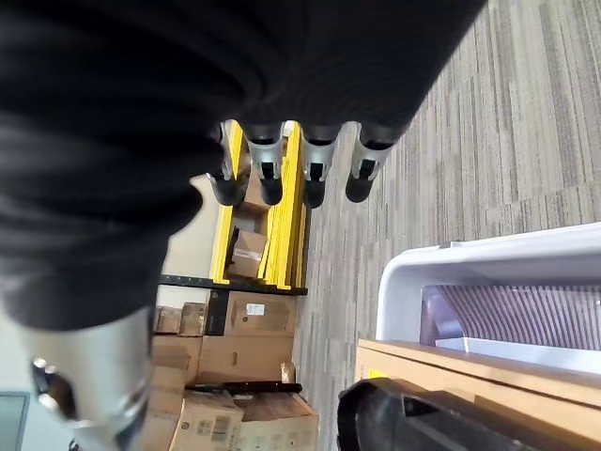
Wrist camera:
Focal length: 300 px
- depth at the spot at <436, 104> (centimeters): 113
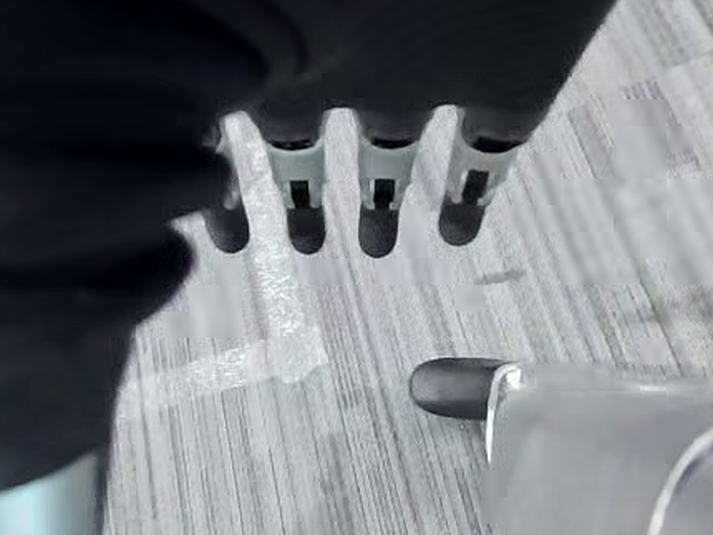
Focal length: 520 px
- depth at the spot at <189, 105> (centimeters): 6
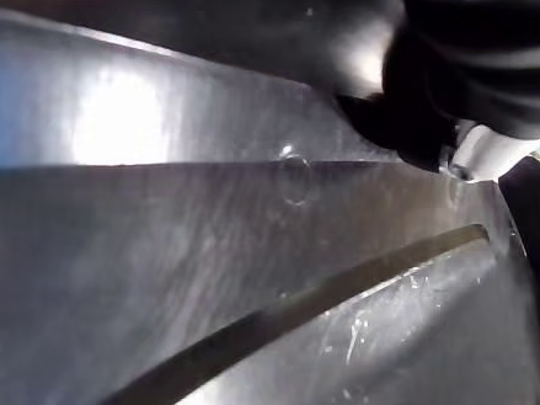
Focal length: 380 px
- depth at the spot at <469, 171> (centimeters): 11
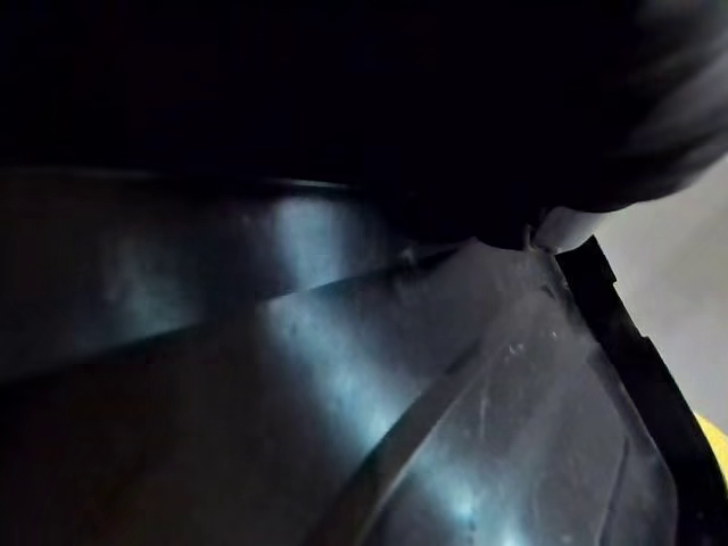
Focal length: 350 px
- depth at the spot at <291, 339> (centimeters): 6
